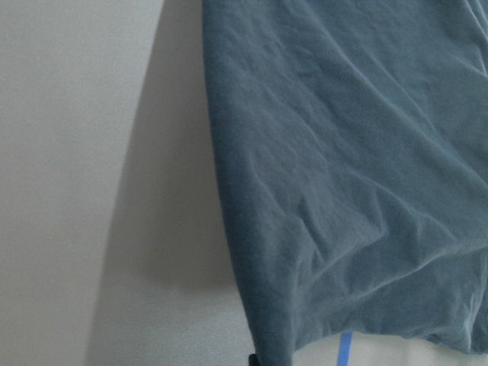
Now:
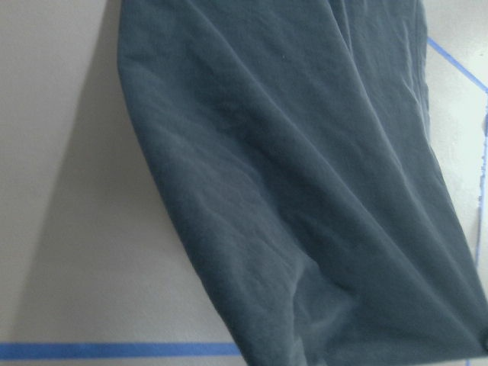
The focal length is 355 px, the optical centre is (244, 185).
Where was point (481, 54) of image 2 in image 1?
out of view
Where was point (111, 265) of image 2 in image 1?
[167, 325]
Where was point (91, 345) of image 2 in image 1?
out of view
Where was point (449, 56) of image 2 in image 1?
out of view
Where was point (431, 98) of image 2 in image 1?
out of view
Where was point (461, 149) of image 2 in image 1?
out of view
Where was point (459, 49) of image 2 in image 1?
out of view
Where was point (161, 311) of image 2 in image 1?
out of view
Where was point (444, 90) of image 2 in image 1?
out of view
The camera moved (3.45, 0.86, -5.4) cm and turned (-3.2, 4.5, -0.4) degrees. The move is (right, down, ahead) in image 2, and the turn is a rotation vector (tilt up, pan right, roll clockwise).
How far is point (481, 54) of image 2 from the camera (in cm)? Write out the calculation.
Same point in image 1: out of view, so can't triangulate
Depth ≈ 55.9 cm
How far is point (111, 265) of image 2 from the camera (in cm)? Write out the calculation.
Same point in image 1: (167, 325)
Lens distortion: small
Without the rotation = (167, 325) rotated by (3.2, -4.5, 0.4) degrees = (138, 304)
Shift in y = 304 - 265 = 39 px
Pixels from centre = 304 - 185 = 119 px
Depth = (focal length · move down - pixels from centre · move ahead) / shift = (355 · 0.86 - 119 · (-5.4)) / 39 = (305.3 - (-642.6)) / 39 = 947.9 / 39 = 24.3 cm
